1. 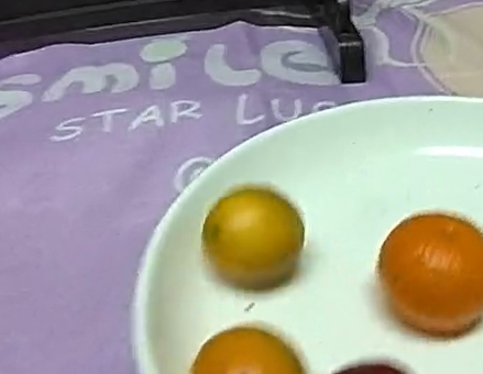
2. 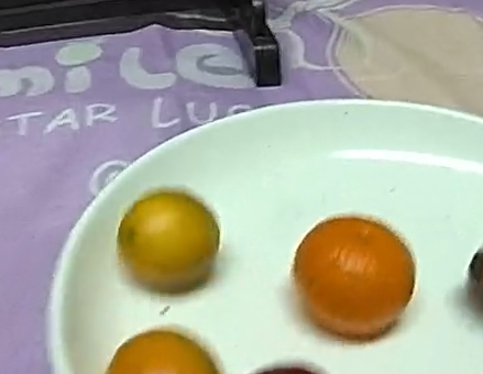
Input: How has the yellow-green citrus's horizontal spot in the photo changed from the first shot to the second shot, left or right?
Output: Left.
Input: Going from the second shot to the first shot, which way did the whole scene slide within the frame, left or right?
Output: Right.
